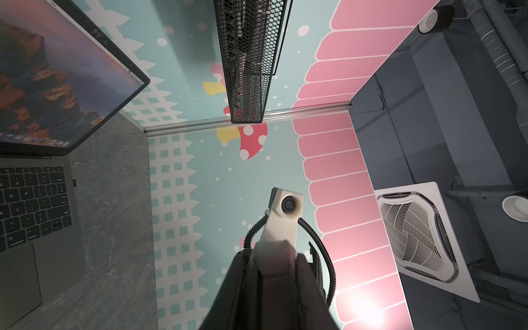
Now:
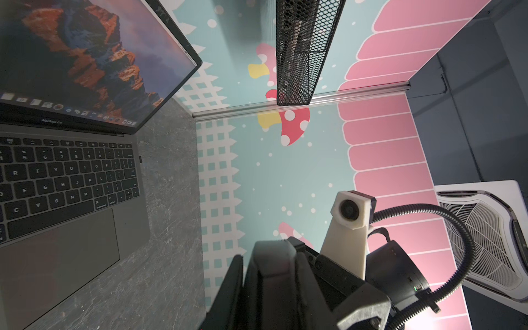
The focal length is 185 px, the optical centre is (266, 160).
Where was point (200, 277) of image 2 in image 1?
[152, 308]
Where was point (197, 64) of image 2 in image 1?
[144, 83]
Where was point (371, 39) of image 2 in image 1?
[316, 65]
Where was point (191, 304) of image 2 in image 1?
out of view
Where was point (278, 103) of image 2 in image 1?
[232, 121]
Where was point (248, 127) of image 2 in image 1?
[206, 142]
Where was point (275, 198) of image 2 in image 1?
[236, 213]
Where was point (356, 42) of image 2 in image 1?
[303, 67]
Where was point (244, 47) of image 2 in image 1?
[198, 66]
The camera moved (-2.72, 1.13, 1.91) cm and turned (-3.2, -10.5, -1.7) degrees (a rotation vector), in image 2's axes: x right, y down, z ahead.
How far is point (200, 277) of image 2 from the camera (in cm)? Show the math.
Same point in image 1: (152, 308)
Lens distortion: small, but non-square pixels can throw off triangulation
Estimated depth ≈ 64.0 cm
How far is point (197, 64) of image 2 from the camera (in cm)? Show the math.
Same point in image 1: (144, 83)
Lens distortion: small, but non-square pixels can throw off triangulation
Estimated depth ≈ 37.4 cm
